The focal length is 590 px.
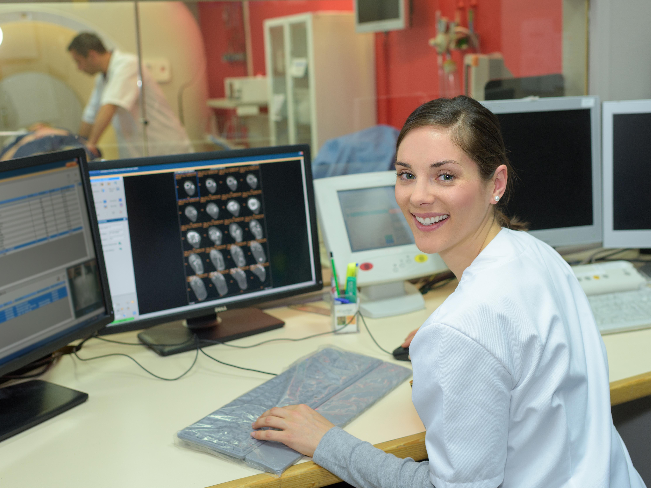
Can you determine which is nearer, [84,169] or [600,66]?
[84,169]

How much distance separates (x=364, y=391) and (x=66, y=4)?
347cm

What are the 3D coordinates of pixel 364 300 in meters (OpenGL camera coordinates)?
(0.10, -0.15, -1.54)

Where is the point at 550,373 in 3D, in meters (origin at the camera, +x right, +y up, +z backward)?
(0.30, -0.17, -0.79)

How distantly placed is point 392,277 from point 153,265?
1.94 feet

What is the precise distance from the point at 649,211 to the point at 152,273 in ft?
4.35

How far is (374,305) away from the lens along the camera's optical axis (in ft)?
4.96

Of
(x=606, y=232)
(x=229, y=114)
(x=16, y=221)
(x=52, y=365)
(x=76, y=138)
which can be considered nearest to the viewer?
(x=16, y=221)

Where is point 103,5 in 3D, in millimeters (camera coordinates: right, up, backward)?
(-1382, 1482, -3664)

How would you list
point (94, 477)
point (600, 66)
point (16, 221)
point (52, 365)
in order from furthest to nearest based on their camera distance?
point (600, 66), point (52, 365), point (16, 221), point (94, 477)

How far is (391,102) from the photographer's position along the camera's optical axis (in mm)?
3434

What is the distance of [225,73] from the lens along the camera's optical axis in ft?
15.3

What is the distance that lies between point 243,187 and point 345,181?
29 centimetres

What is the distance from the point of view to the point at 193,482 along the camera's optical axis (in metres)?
0.86

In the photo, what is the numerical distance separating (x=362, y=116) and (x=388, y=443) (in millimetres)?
3064

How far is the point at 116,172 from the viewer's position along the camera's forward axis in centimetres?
126

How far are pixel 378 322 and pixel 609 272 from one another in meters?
0.62

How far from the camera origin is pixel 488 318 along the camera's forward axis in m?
0.75

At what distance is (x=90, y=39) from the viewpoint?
335 cm

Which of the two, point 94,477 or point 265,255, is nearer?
point 94,477

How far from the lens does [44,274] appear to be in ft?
3.62

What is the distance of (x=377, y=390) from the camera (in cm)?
110

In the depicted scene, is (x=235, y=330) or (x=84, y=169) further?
(x=235, y=330)
